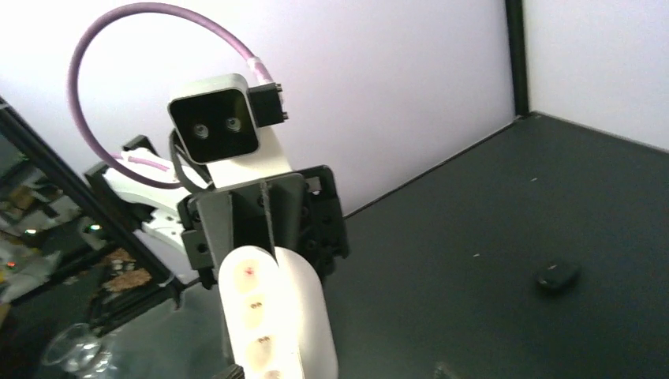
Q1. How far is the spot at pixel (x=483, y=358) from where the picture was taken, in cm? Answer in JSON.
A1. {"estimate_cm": 47.1}

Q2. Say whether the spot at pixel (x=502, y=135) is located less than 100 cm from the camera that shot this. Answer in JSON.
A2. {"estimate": true}

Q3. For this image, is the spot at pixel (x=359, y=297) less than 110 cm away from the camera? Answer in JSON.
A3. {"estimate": true}

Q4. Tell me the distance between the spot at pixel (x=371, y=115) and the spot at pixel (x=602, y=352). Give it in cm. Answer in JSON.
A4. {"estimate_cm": 59.1}

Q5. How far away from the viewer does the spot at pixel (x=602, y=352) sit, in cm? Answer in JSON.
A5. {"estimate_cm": 42.4}

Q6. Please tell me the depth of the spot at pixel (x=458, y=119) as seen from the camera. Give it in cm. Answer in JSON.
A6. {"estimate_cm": 89.2}

